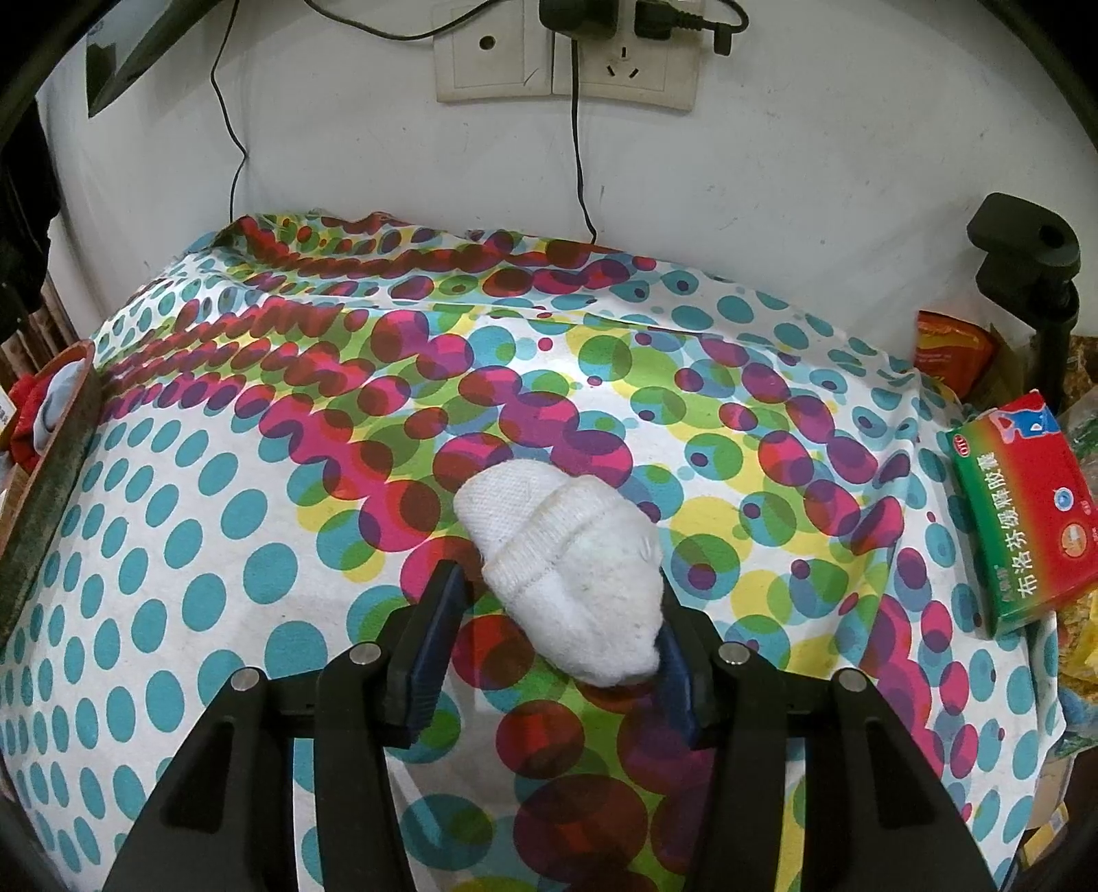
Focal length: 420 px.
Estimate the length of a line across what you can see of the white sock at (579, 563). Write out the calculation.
Real size ≈ 4.4 cm
Edges: (507, 614), (647, 516)
Size in the image = √((647 − 507)² + (614 − 516)²) = 171 px
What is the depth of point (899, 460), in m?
0.139
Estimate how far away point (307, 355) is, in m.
0.202
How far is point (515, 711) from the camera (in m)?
0.104
